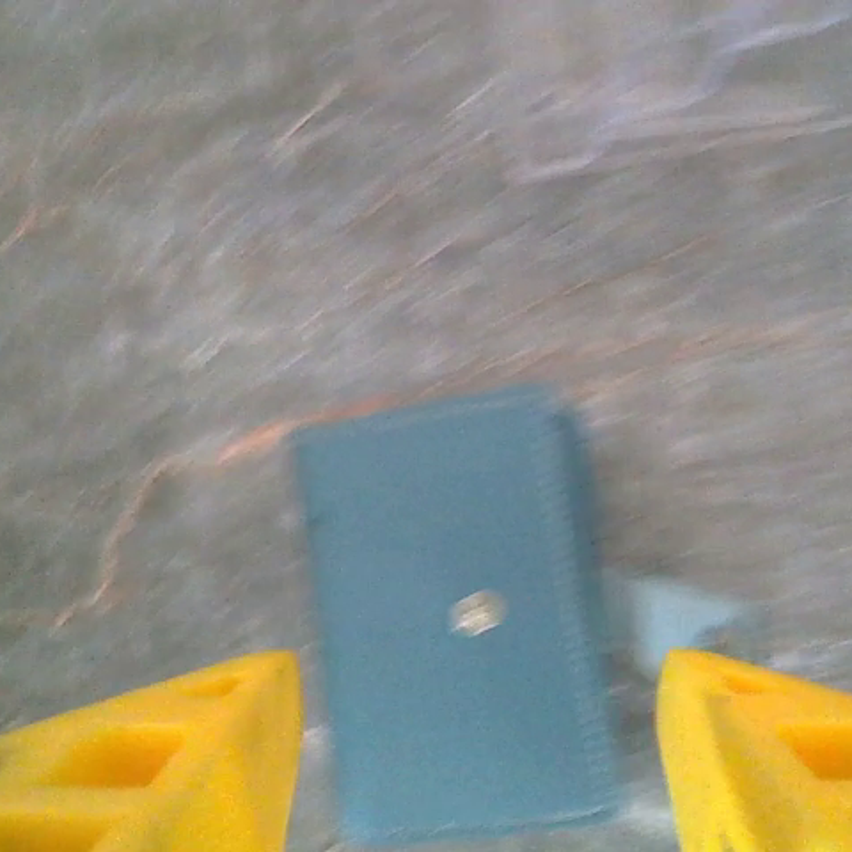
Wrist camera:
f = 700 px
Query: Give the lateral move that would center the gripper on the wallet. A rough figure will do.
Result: I'd say 6 mm left.
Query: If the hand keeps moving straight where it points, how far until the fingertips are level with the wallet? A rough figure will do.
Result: Approximately 76 mm.
